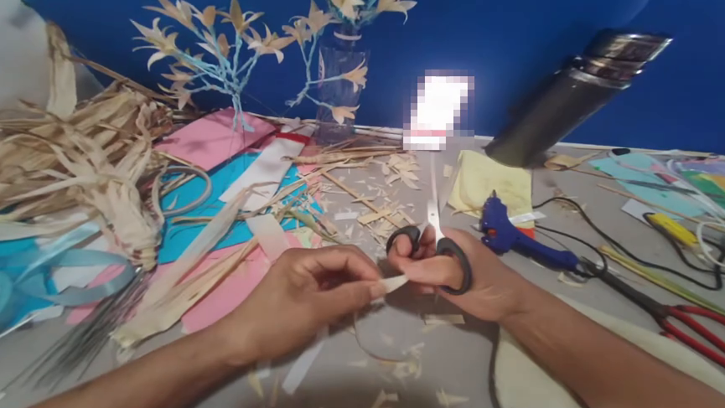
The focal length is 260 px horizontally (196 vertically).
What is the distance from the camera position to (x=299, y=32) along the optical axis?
0.885 feet

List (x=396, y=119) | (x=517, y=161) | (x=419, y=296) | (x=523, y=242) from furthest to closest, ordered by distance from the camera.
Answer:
(x=517, y=161) > (x=396, y=119) > (x=523, y=242) > (x=419, y=296)

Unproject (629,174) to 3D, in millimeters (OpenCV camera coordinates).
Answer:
(504, -77, 505)

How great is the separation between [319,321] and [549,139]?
44.9cm

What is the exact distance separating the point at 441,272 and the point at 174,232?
0.281 meters

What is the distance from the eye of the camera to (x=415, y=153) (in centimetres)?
44.3

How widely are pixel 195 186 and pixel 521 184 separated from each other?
0.488 meters

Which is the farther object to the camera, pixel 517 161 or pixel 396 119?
pixel 517 161

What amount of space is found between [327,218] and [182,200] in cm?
17.9

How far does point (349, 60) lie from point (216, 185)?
10.80 inches

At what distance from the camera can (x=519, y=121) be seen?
15.47 inches

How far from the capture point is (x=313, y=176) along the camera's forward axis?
37.7 cm

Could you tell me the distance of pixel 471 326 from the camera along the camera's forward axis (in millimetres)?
305

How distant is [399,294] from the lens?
12.31 inches

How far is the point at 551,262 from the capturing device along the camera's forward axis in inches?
13.88

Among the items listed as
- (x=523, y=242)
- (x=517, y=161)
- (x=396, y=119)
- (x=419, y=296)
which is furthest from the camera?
(x=517, y=161)

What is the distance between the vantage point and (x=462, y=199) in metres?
0.403

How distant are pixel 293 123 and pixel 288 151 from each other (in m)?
0.088

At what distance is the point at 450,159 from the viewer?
1.482 feet

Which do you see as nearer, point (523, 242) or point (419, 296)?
point (419, 296)

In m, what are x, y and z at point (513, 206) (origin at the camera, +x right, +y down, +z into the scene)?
(0.224, 0.002, 0.407)

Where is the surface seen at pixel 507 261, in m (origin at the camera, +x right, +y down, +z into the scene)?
(0.181, 0.091, 0.361)

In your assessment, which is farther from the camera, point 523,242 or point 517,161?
point 517,161
